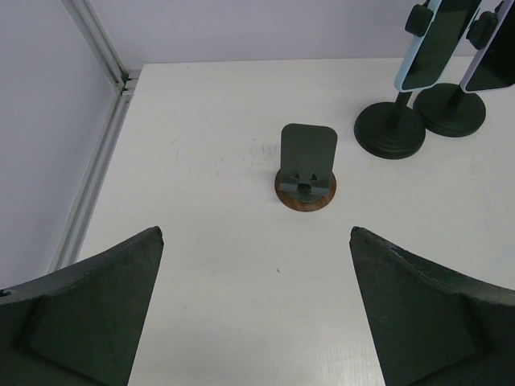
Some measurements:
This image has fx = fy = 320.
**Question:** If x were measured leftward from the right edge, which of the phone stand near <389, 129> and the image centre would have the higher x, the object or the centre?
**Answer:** the centre

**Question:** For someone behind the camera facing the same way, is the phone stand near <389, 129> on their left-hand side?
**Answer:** no

